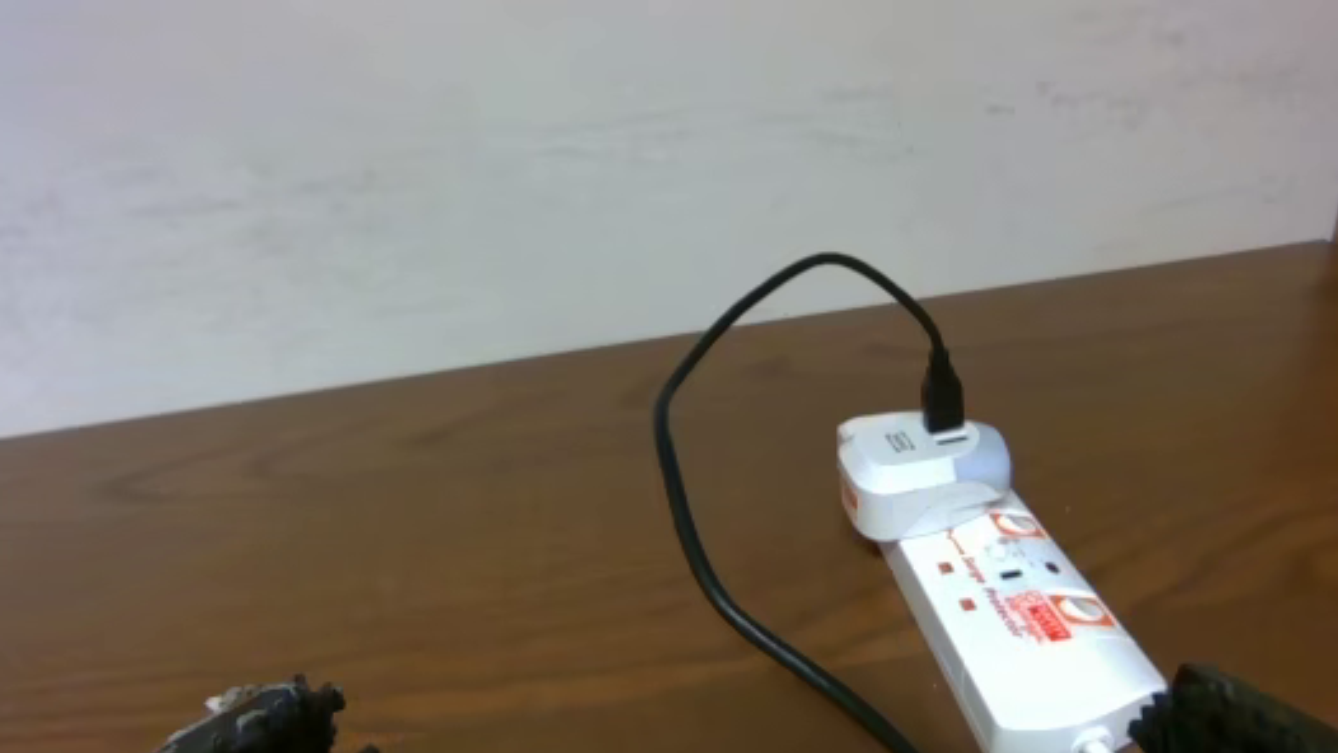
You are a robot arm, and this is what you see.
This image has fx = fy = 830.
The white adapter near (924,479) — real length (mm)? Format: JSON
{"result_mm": 70}
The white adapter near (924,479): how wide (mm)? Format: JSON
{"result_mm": 49}
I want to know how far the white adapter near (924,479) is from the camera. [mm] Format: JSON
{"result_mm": 338}
